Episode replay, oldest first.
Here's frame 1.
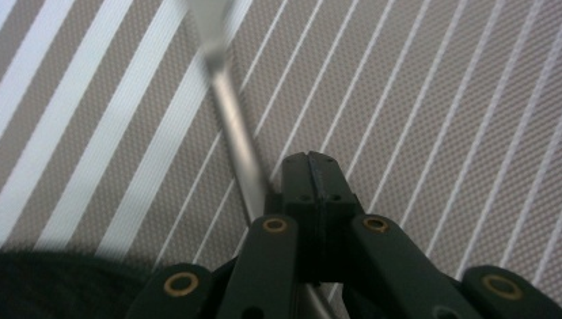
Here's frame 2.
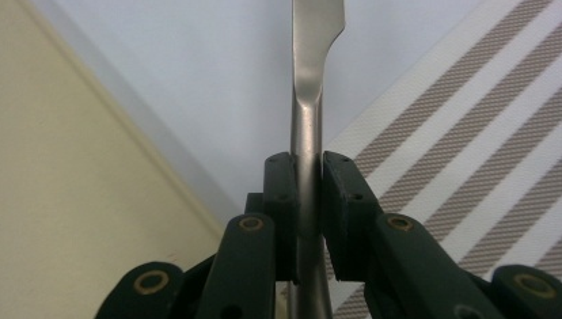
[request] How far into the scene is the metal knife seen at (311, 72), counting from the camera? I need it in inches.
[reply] 3.8
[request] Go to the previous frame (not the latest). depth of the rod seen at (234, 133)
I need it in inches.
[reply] 4.5
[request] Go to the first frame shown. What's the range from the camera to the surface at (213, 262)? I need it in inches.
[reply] 4.4
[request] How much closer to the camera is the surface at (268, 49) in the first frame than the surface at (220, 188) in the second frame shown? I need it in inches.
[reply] 1.4
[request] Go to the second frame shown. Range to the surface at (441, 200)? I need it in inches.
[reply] 5.6
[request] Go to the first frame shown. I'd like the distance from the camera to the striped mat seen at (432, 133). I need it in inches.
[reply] 4.3
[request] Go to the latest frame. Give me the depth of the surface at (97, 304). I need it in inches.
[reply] 5.7
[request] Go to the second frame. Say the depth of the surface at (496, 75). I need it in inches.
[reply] 6.0
